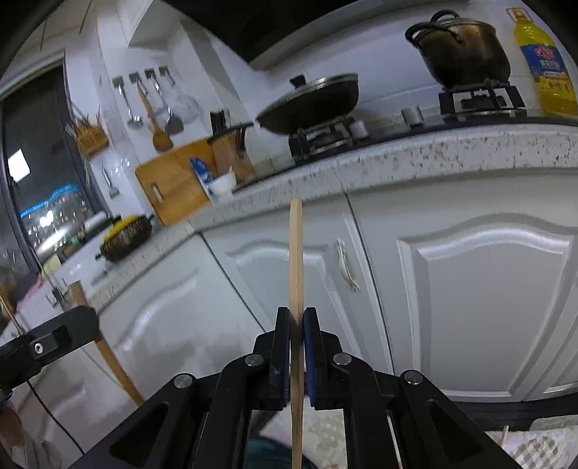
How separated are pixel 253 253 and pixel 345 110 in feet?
1.423

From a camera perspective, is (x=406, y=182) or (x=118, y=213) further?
(x=118, y=213)

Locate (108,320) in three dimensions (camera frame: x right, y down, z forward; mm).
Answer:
(-428, 189, 383)

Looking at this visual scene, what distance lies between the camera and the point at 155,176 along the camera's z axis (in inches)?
30.06

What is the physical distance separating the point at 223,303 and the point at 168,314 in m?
0.178

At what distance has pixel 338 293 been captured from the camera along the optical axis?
434mm

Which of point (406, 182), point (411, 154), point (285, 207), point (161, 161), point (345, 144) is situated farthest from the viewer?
point (161, 161)

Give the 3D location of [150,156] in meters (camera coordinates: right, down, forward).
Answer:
(-0.556, -0.330, 0.765)

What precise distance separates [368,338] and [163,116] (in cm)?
110.0

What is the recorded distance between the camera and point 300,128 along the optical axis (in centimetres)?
53.7

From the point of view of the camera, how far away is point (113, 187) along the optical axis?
2.720ft

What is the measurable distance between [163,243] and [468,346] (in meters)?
0.726

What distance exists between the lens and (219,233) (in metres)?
0.551

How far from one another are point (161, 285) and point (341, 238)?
1.483 feet

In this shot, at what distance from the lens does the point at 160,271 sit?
51.0cm

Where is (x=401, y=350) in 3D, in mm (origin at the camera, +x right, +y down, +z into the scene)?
(254, 256, 421)

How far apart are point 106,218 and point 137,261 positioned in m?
0.635

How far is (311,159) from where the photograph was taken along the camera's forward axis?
436 millimetres

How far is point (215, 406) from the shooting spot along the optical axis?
50 mm

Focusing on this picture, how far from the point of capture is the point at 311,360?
77 mm

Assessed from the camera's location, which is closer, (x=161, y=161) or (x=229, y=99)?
(x=161, y=161)

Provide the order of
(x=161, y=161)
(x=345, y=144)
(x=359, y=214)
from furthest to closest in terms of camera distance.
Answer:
(x=161, y=161), (x=345, y=144), (x=359, y=214)
